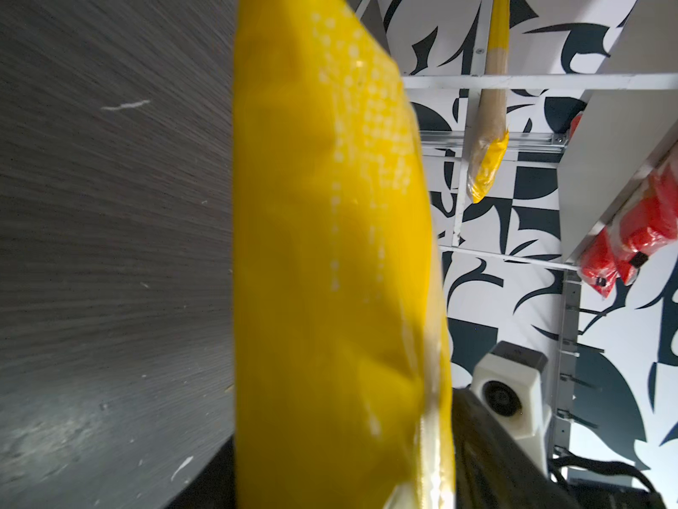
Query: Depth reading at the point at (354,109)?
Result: 6.0 cm
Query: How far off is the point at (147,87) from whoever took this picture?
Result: 15.2 cm
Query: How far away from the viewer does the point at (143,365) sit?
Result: 17.4 cm
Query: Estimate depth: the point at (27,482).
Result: 13.8 cm
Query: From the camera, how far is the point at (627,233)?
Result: 26.7 cm
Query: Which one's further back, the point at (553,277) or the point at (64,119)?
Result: the point at (553,277)
